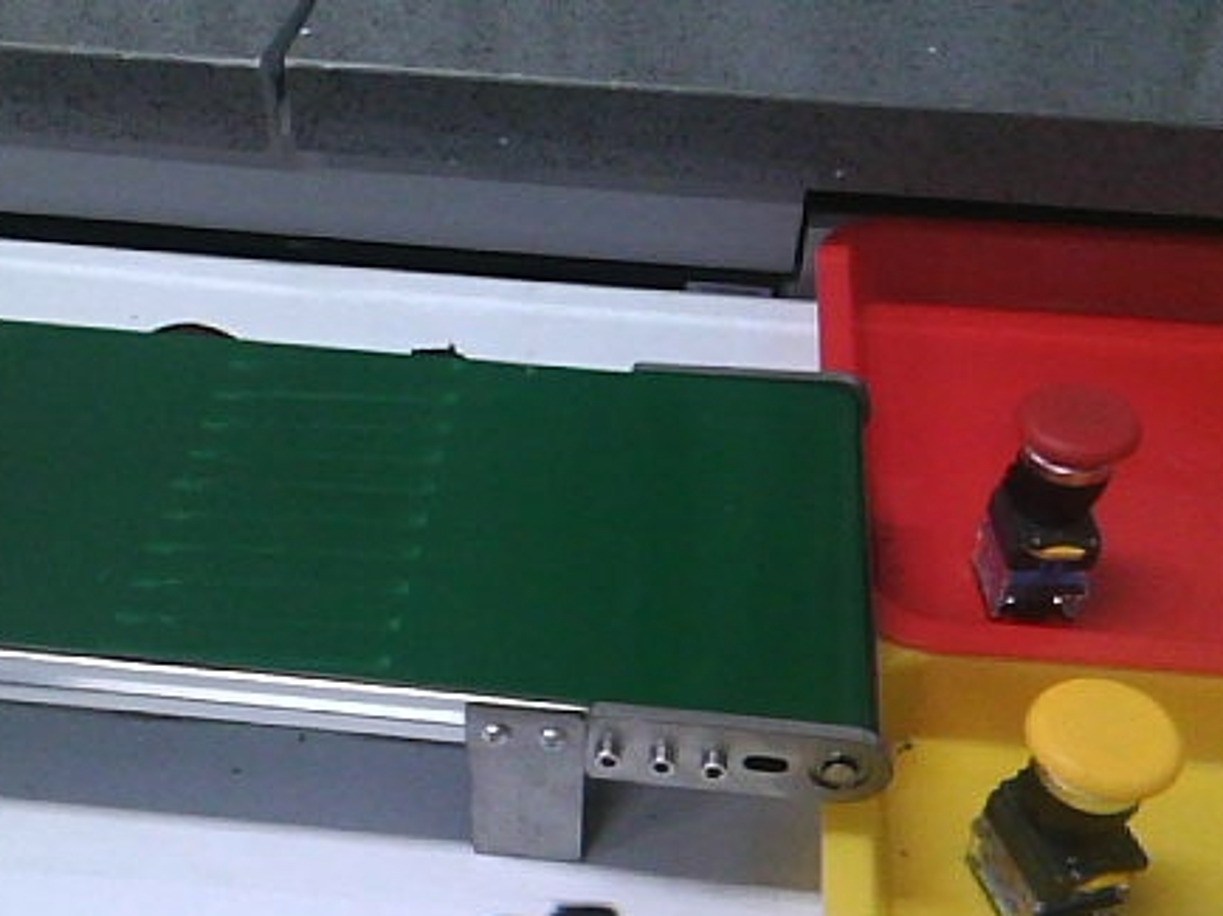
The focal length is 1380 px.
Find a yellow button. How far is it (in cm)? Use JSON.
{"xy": [1103, 745], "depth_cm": 34.8}
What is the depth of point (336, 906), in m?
0.408
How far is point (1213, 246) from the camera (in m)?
0.573
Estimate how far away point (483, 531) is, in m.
0.414
